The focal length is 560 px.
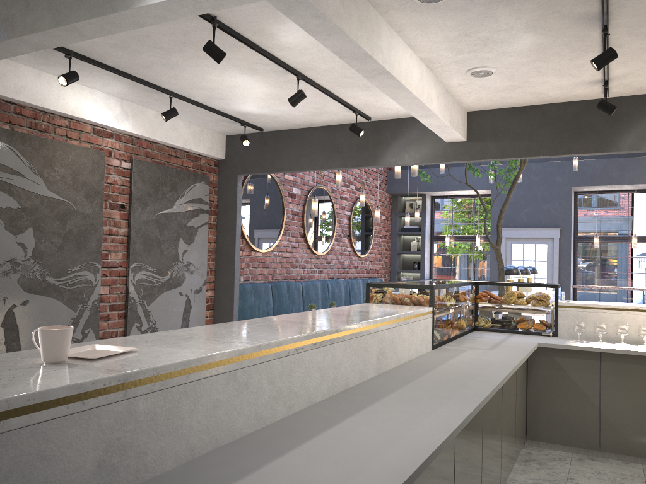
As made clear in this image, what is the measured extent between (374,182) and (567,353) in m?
7.67

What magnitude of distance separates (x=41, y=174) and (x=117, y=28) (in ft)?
7.34

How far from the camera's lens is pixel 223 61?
4.39 meters

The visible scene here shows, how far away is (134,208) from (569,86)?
4.27 metres

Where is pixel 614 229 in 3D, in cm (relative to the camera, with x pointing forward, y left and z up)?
(1097, -571, 35)

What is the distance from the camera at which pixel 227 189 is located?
6.97 m

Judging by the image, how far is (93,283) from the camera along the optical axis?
5.29 metres

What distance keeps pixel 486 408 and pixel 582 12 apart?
2.43 m

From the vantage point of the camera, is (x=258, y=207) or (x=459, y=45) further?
(x=258, y=207)

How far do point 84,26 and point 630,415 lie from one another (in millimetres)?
4513

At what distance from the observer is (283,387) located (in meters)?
2.12

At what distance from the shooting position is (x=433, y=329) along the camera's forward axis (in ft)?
12.8

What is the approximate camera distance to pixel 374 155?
240 inches

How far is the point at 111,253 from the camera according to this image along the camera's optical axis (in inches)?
219

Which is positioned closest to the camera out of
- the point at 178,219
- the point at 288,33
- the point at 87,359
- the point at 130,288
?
the point at 87,359

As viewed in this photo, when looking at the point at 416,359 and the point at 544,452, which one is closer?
the point at 416,359

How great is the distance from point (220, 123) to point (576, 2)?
13.4 ft

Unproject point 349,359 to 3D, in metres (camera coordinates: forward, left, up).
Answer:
(2.65, -0.13, -0.53)

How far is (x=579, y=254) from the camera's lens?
11234mm

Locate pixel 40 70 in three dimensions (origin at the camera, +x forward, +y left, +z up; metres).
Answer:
(4.71, 2.38, 1.49)

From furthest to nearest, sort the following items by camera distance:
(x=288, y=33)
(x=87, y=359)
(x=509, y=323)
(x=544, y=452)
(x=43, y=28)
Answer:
(x=509, y=323) → (x=544, y=452) → (x=288, y=33) → (x=43, y=28) → (x=87, y=359)

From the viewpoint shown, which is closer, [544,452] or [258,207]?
[544,452]

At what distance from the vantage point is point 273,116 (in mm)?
6017
